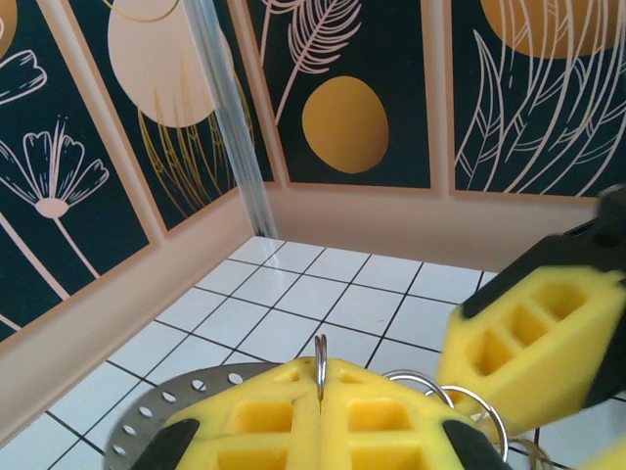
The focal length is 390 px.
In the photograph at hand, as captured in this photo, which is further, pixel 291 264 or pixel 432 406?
pixel 291 264

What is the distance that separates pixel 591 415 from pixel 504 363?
41.2 cm

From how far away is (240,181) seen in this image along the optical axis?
0.886m

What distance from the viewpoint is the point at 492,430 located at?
110 mm

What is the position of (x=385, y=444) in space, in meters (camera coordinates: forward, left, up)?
(0.059, -0.011, -0.032)

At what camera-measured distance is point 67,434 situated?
51.2 centimetres

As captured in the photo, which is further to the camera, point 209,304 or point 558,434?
point 209,304

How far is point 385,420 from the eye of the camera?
7.3 centimetres

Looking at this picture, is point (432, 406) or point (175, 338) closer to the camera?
point (432, 406)

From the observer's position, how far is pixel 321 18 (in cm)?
63.3

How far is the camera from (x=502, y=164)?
60.3cm

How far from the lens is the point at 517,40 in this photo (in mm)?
510

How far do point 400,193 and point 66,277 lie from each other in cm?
58.0

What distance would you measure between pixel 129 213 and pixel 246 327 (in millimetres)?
286

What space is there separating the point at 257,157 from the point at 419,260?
0.413 metres

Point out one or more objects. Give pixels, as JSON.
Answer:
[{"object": "keyring", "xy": [319, 348]}]

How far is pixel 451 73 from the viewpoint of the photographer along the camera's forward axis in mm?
574

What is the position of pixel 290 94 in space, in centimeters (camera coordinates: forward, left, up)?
(74.0, 4.0, 27.3)
